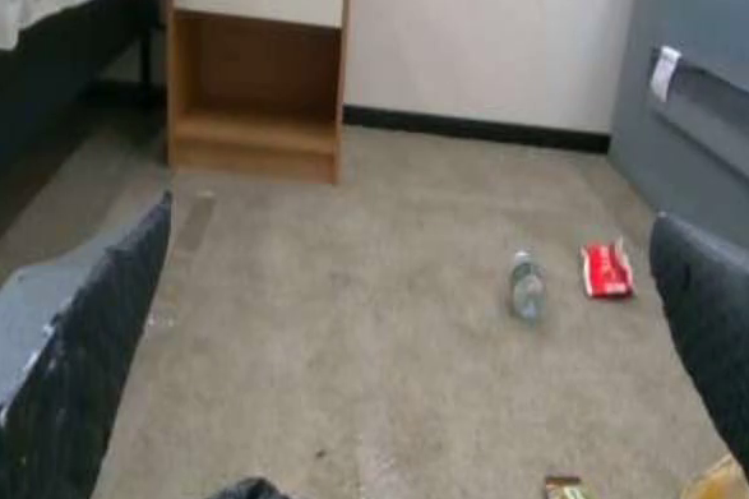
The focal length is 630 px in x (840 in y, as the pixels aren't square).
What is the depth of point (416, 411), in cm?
86.7
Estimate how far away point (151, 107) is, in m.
1.74
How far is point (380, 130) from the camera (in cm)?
182.0
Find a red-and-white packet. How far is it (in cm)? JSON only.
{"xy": [606, 264], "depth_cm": 124.4}
